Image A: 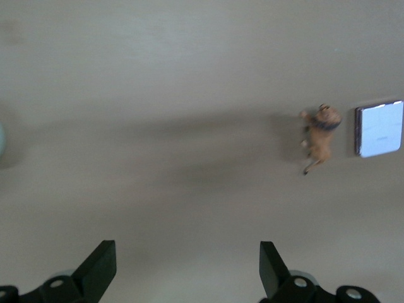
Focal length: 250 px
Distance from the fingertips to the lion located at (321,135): 29.3 cm.
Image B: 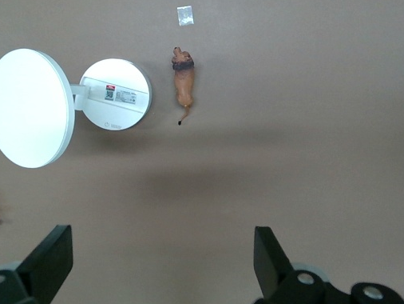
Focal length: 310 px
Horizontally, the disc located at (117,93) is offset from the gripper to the left.
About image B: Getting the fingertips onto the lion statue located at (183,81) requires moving 1.0 cm to the right, 8.8 cm up and 32.1 cm forward.
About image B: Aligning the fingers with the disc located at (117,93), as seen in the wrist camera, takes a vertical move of 6.8 cm up.
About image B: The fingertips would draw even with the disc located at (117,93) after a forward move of 35.3 cm.
